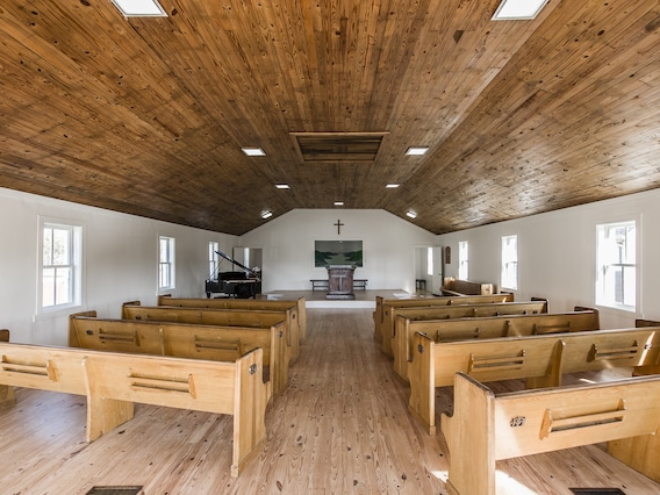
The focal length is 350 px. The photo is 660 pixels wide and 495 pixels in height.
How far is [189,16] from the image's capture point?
2250 millimetres

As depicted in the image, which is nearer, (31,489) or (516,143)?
(31,489)

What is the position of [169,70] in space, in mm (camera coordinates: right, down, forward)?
(-1320, -1457, 2896)

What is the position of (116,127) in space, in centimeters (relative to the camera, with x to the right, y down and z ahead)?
(-218, -123, 363)

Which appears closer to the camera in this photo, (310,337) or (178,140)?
(178,140)

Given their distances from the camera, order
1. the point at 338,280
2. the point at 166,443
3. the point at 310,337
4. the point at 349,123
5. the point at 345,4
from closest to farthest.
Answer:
the point at 345,4, the point at 166,443, the point at 349,123, the point at 310,337, the point at 338,280

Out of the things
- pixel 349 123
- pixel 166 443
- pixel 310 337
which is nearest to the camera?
pixel 166 443

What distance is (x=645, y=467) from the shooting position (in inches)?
87.4

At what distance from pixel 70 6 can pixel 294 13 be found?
1.33 meters

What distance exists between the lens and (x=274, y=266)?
12560 millimetres

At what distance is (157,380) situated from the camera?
2582 millimetres

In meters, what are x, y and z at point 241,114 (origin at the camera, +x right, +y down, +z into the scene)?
(-0.97, -1.46, 3.83)

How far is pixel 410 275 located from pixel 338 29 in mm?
10830

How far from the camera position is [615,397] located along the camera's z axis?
1970 mm

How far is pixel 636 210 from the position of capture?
14.3ft

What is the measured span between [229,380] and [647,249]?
504 centimetres

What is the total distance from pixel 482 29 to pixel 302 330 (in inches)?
194

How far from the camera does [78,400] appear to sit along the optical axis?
12.0ft

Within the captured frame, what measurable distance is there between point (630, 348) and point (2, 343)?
566 centimetres

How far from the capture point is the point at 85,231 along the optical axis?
17.9ft

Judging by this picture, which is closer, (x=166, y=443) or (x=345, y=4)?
(x=345, y=4)

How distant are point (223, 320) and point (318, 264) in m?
7.93

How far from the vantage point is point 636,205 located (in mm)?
4361
